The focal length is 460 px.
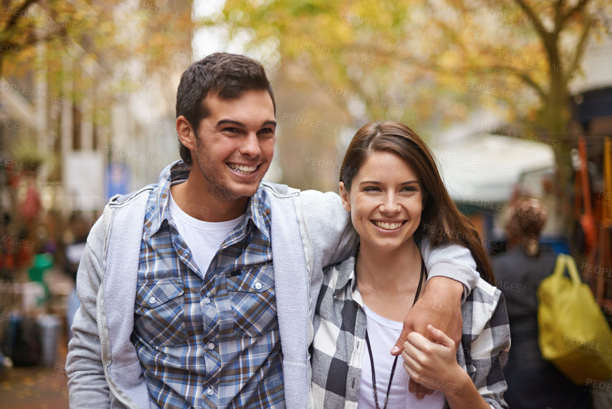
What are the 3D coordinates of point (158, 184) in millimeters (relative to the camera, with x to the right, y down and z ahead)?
(-785, -105, 2445)

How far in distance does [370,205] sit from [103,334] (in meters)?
1.37

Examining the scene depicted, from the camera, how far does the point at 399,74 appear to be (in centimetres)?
1252

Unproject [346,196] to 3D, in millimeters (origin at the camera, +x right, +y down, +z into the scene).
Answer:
(209, -42, 2381)

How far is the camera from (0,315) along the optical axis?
6.23m

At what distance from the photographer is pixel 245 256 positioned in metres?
2.25

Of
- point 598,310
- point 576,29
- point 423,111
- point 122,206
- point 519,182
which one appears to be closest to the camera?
point 122,206

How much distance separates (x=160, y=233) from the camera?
227 centimetres

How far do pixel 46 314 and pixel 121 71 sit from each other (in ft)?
18.6

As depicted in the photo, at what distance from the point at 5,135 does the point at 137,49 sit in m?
6.18

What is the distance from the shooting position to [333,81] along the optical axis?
14.4 metres

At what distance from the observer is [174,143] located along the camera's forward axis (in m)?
24.6

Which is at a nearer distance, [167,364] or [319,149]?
[167,364]

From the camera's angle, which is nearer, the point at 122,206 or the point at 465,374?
the point at 465,374

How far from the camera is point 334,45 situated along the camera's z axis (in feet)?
37.6

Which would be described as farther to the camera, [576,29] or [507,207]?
[507,207]

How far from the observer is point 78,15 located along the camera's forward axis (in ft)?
18.7

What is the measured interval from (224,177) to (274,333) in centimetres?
79

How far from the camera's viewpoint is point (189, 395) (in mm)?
2094

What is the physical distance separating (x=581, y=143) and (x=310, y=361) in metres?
3.95

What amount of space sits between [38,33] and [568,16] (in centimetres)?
666

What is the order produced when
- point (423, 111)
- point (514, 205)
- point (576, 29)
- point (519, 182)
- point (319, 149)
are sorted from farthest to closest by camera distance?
point (319, 149) → point (423, 111) → point (519, 182) → point (576, 29) → point (514, 205)

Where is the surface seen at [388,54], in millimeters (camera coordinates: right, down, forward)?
(1862, -3397, 10375)
